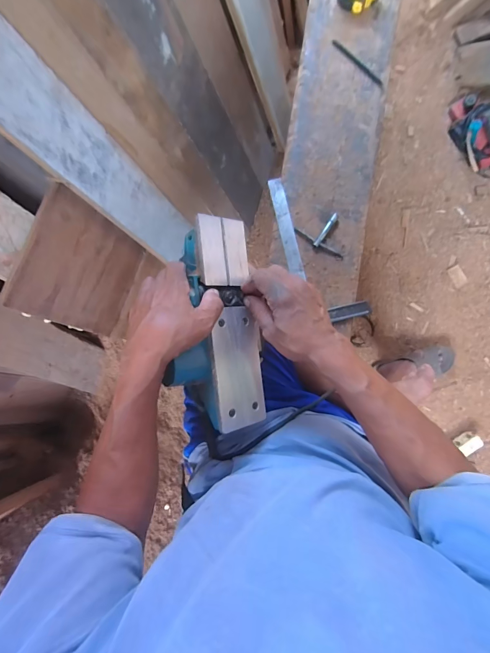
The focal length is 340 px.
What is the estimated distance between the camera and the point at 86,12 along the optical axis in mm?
515

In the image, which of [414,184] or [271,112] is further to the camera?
[414,184]

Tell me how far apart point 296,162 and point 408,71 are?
980 millimetres

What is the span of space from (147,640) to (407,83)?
165.9 cm

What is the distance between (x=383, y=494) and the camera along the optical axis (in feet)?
1.238

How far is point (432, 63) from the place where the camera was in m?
1.238

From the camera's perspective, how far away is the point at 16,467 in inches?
36.48

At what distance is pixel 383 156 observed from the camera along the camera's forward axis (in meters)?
1.267

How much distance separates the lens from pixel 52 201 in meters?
0.597

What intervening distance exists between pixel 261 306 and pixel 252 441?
0.200 metres

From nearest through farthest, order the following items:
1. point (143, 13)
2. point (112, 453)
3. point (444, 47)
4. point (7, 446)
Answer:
point (112, 453)
point (143, 13)
point (7, 446)
point (444, 47)

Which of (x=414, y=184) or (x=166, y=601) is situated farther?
(x=414, y=184)

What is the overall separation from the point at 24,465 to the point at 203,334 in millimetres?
888

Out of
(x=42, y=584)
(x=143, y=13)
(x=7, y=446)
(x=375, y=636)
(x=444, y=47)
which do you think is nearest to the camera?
(x=375, y=636)

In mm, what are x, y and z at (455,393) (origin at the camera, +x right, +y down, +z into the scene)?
(736, 234, 1178)

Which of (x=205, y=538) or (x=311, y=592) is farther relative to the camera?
(x=205, y=538)

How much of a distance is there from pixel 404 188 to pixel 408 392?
0.961 meters

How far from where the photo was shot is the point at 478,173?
1.240m

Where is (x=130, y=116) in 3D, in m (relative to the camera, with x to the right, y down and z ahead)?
(-0.212, -0.389, 0.624)

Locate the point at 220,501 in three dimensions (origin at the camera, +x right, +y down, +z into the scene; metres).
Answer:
(-0.026, 0.183, 0.352)

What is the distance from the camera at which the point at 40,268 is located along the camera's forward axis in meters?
0.601

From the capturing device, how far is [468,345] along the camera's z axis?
118.5cm

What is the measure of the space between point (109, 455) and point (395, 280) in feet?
3.856
